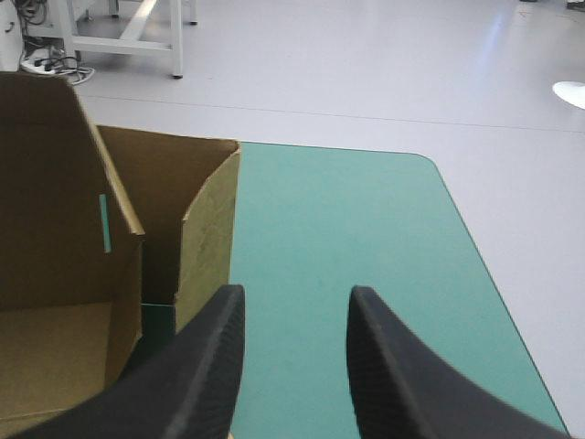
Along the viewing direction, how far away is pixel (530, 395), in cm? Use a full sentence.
From where the picture was taken, pixel (530, 395) is about 40.0cm away.
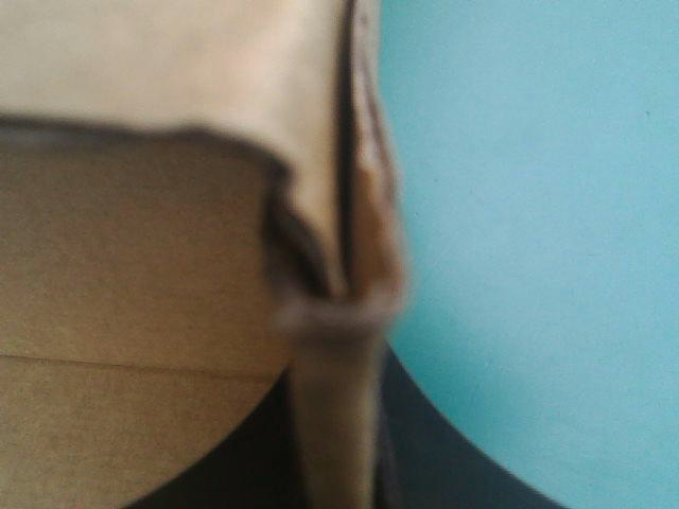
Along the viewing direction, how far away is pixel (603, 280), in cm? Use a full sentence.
From where the picture was taken, pixel (603, 280) is about 20.8cm away.
